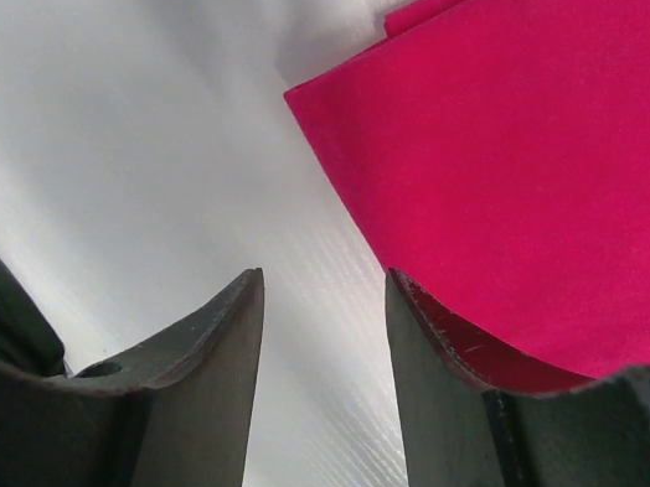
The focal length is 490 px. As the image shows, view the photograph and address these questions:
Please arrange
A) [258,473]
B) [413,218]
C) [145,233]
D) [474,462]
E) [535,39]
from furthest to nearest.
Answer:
[258,473] > [145,233] > [413,218] > [535,39] > [474,462]

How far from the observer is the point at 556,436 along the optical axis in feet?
0.155

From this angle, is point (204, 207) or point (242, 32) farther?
point (204, 207)

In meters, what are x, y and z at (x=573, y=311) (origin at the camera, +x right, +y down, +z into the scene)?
(0.096, 0.026, 0.191)

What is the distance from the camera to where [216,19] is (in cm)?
16.7

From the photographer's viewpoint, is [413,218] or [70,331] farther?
[70,331]

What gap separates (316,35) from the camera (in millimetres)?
166

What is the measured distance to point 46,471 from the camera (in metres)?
0.044

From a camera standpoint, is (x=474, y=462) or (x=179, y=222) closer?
(x=474, y=462)

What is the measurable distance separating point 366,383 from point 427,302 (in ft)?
0.444

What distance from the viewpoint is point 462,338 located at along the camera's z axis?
9.2cm

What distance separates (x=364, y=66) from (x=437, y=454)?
0.121m

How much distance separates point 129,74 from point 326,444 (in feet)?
0.652

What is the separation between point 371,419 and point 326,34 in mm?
182

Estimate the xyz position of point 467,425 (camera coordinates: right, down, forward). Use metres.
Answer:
(0.018, 0.024, 0.065)

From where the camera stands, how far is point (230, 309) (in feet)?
0.362

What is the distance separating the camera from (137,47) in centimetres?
17.3

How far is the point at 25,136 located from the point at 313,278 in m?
0.129

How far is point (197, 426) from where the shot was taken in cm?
7.9

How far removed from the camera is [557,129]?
0.162m

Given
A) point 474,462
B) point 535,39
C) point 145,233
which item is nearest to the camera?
point 474,462

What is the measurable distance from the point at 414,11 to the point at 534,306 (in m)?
0.118

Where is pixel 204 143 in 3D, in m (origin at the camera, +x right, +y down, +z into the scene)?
(-0.047, -0.039, 0.187)
